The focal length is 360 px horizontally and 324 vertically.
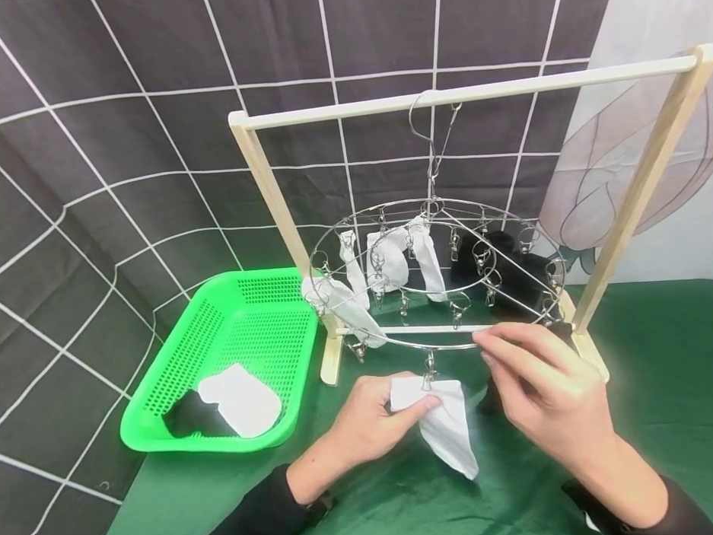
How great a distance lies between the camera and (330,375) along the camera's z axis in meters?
0.602

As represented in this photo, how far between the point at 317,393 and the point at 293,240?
28.7cm

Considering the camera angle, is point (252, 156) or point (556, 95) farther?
point (556, 95)

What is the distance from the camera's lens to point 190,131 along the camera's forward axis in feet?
1.682

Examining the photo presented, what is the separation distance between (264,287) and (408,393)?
0.477 metres

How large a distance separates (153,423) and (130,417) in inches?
1.42

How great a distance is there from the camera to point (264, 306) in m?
0.773

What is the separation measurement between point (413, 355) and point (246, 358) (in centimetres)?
32.4

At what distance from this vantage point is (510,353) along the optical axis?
0.304 metres

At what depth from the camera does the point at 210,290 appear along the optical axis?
70.5 centimetres

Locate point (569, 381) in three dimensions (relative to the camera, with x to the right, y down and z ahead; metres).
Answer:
(0.167, 0.100, 0.276)

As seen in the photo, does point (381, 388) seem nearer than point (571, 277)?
Yes

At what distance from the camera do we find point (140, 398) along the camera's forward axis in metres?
0.538

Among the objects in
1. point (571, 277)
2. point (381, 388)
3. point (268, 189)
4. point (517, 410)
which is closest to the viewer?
point (517, 410)

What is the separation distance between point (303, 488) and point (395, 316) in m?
0.393

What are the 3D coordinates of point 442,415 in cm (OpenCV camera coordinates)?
(9.4, 17.9, 38.7)

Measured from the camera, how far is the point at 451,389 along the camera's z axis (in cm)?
37.0

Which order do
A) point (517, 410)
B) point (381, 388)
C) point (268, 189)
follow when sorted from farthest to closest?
point (268, 189) > point (381, 388) > point (517, 410)

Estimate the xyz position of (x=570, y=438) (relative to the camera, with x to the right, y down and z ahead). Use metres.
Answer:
(0.171, 0.152, 0.280)

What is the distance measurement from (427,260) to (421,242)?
0.143ft

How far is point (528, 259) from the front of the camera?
1.737 ft

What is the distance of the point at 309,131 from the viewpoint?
501mm
